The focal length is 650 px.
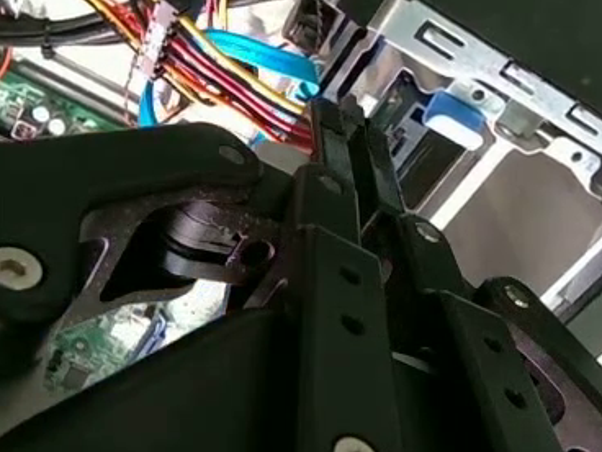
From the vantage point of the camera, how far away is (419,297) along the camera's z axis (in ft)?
0.355

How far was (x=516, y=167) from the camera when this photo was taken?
0.285 meters

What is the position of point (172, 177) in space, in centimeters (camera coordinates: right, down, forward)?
(-2.0, -0.8, 9.9)

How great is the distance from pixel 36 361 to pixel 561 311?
0.553 feet

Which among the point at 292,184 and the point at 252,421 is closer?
the point at 252,421

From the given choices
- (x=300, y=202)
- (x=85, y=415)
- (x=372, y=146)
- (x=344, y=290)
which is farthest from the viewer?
(x=372, y=146)

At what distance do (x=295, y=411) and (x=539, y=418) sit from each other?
0.117 ft

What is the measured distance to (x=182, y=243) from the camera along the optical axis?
0.360 ft

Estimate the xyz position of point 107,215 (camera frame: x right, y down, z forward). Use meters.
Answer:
(-0.027, -0.002, 0.090)

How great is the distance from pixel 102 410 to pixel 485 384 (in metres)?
0.049

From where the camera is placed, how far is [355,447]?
67 millimetres

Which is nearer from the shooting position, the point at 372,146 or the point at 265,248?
the point at 265,248

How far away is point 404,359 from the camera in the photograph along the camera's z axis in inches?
3.80

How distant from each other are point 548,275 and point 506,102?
6.6 centimetres

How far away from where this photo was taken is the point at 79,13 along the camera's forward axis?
1.007ft

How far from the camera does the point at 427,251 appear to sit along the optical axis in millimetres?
122

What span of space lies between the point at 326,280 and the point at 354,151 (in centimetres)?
7.0

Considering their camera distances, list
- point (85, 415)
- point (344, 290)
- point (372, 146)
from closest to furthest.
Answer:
point (85, 415), point (344, 290), point (372, 146)

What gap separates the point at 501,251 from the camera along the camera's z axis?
0.888 feet

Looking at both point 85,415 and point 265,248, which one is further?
point 265,248

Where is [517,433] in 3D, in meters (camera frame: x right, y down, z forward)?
(0.026, 0.025, 0.080)

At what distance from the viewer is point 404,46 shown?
0.155 metres
